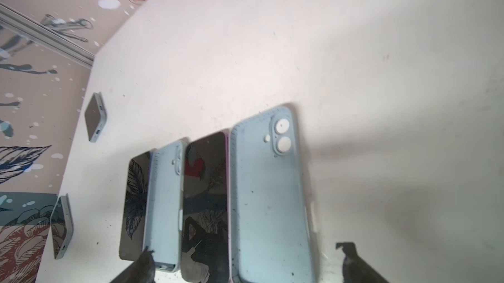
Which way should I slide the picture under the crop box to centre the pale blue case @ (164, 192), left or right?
Right.

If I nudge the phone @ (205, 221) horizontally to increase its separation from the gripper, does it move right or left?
Left.

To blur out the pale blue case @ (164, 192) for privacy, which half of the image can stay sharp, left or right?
Right.

